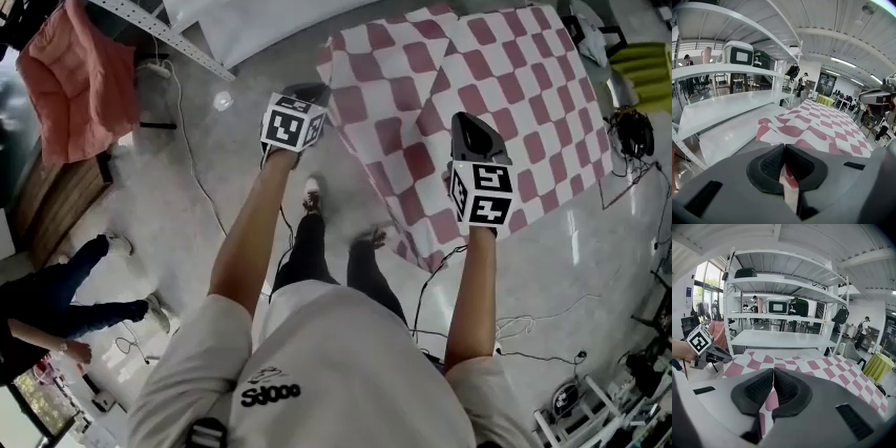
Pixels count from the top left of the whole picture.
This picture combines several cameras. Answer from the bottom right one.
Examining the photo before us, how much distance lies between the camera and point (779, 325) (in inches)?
74.00

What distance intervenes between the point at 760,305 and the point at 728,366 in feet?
3.56

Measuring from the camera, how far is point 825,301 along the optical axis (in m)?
1.26

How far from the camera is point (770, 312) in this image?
80.0cm

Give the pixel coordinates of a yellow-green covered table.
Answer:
(880, 364)

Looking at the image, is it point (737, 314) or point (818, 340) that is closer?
point (737, 314)

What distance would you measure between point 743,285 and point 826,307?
1.84 metres

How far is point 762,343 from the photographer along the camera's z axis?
0.84m

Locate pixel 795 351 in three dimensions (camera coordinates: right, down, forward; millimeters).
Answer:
(307, 380, 1657)

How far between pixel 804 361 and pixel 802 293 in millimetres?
1133

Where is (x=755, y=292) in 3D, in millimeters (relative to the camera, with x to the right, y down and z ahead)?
(-522, -822, 1037)

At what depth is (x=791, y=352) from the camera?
1.57 m

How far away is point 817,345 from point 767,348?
3.661 feet

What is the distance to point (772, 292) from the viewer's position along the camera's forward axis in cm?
108.8

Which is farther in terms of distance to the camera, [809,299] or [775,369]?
[809,299]

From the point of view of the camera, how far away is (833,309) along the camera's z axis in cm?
140.3

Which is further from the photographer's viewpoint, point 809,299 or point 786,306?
point 809,299

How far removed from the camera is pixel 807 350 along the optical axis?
5.777 feet
